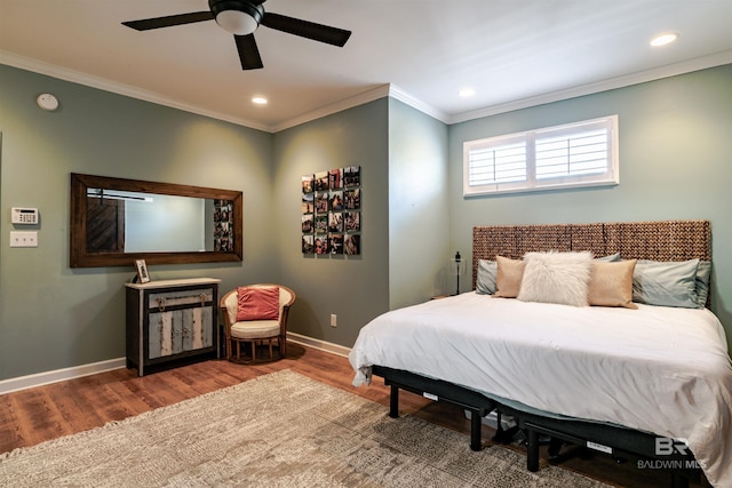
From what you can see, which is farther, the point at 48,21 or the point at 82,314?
the point at 82,314

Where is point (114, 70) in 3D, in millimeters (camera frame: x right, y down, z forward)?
(-2223, -1539, 3223)

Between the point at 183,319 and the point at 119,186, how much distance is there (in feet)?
4.70

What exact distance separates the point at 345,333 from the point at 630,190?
311 centimetres

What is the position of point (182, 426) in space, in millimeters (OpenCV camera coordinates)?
(-1218, 1214, 2414)

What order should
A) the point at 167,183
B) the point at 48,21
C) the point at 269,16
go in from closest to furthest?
the point at 269,16
the point at 48,21
the point at 167,183

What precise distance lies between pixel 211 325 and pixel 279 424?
176 centimetres

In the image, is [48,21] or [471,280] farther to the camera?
[471,280]

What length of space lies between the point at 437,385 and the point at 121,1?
310 centimetres

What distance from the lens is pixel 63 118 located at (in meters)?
3.24

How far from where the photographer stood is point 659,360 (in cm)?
158

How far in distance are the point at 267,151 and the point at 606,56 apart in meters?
3.79

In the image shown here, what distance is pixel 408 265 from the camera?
3.85m

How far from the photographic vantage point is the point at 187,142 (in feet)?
13.3

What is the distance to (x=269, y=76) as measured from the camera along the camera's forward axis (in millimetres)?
3352

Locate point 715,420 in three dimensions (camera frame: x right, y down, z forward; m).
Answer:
(1.35, 0.68, 1.41)

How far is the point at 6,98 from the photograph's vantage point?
117 inches

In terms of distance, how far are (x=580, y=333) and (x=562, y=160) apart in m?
2.34

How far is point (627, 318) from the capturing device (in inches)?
94.8

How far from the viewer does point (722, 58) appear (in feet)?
9.67

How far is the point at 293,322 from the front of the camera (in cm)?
460

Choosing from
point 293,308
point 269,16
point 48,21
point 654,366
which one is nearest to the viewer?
point 654,366

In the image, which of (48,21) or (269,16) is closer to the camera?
(269,16)
